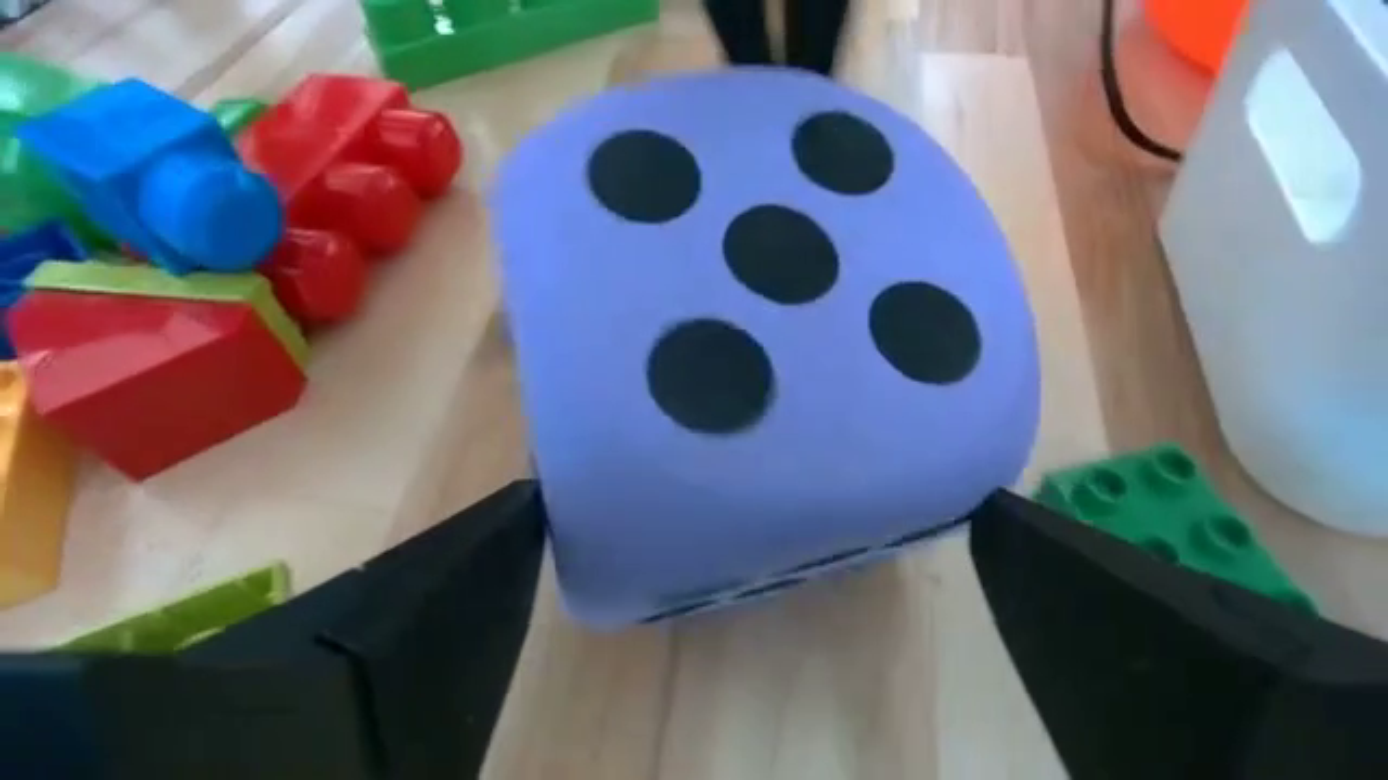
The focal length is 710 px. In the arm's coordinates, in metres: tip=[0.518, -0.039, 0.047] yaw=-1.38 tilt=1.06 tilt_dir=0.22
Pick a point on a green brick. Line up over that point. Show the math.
Green brick: pixel (1139, 495)
Going straight down, the gripper lands at: (763, 512)
Gap right in the picture: about 0.081 m
Gap up in the picture: about 0.023 m
Picture right, in the arm's axes = (cos(yaw), sin(yaw)) = (cos(-1.38), sin(-1.38)) = (0.190, -0.982)
Picture up, in the arm's axes = (-sin(yaw), cos(yaw)) = (0.982, 0.190)
Move = gap right * picture right + gap up * picture up = 0.081 * (0.190, -0.982) + 0.023 * (0.982, 0.190) = (0.038, -0.075) m
New position = tip + move = (0.518, -0.039) + (0.038, -0.075) = (0.556, -0.114) m
Length of the move = sqrt(0.038^2 + (-0.075)^2) = 0.084 m
Lined up before the move (within 0.02 m)? 0.084 >= 0.02, so no
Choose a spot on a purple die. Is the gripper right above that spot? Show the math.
Purple die: pixel (768, 310)
Going straight down, the gripper lands at: (763, 512)
Gap right in the picture: about 0.001 m
Gap up in the picture: about 0.014 m
Picture right, in the arm's axes = (cos(yaw), sin(yaw)) = (cos(-1.38), sin(-1.38)) = (0.190, -0.982)
Picture up, in the arm's axes = (-sin(yaw), cos(yaw)) = (0.982, 0.190)
Move = gap right * picture right + gap up * picture up = 0.001 * (0.190, -0.982) + 0.014 * (0.982, 0.190) = (0.014, 0.002) m
New position = tip + move = (0.518, -0.039) + (0.014, 0.002) = (0.532, -0.037) m
Length of the move = sqrt(0.014^2 + 0.002^2) = 0.014 m
Lined up (within 0.02 m)? 0.014 < 0.02, so yes
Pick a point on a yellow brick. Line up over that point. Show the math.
Yellow brick: pixel (35, 447)
Going straight down, the gripper lands at: (763, 512)
Gap right in the picture: about -0.178 m
Gap up in the picture: about 0.045 m
Picture right, in the arm's axes = (cos(yaw), sin(yaw)) = (cos(-1.38), sin(-1.38)) = (0.190, -0.982)
Picture up, in the arm's axes = (-sin(yaw), cos(yaw)) = (0.982, 0.190)
Move = gap right * picture right + gap up * picture up = -0.178 * (0.190, -0.982) + 0.045 * (0.982, 0.190) = (0.010, 0.183) m
New position = tip + move = (0.518, -0.039) + (0.010, 0.183) = (0.528, 0.144) m
Length of the move = sqrt(0.010^2 + 0.183^2) = 0.183 m
Lined up before the move (within 0.02 m)? 0.183 >= 0.02, so no
